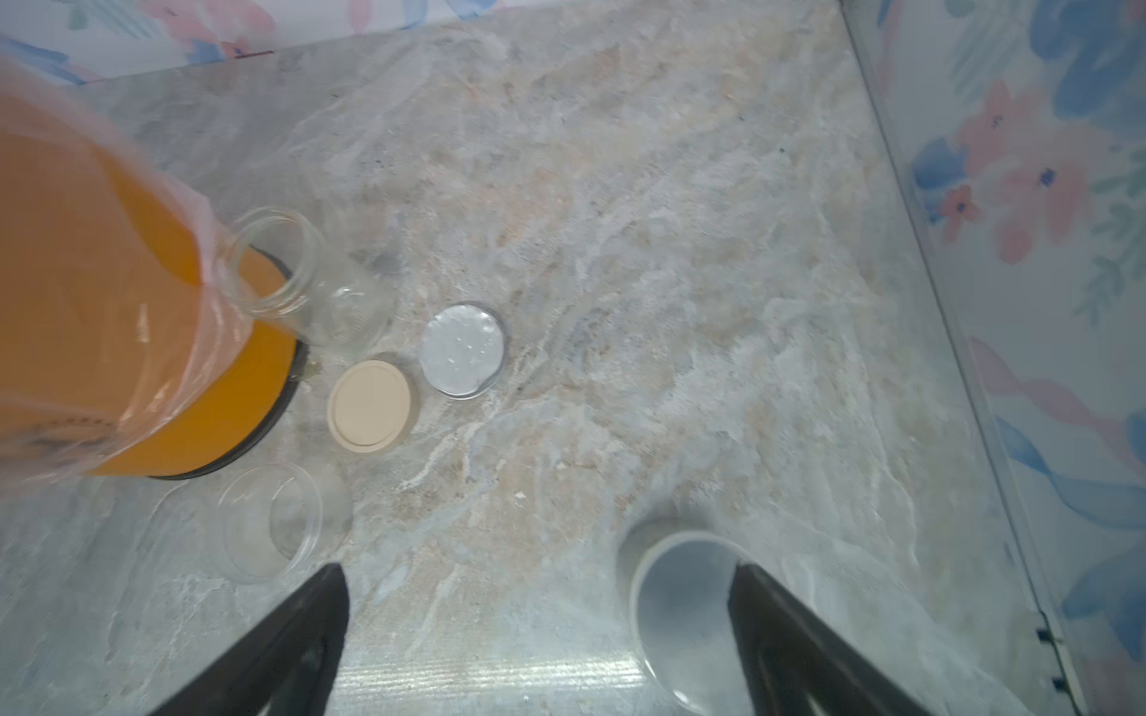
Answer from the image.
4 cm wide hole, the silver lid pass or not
no

